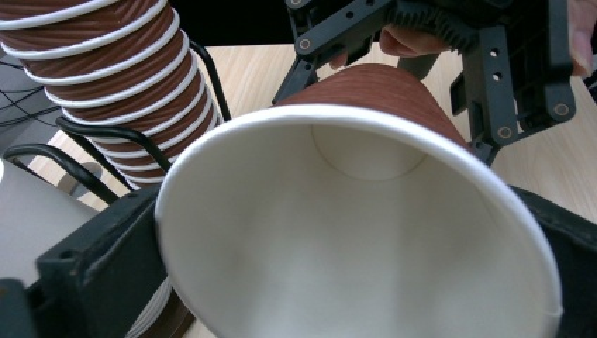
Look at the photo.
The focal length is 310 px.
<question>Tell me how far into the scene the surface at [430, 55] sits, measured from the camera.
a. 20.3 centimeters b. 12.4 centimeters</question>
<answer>a</answer>
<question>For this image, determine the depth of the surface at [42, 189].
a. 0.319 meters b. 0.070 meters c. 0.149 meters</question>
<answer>c</answer>
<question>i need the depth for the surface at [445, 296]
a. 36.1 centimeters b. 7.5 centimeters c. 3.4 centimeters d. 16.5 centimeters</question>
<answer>b</answer>
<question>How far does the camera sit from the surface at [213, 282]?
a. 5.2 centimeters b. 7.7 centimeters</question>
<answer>b</answer>
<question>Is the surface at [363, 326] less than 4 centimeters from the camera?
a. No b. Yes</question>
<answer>a</answer>
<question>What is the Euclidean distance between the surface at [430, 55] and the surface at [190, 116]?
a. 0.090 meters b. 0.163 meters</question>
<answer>b</answer>
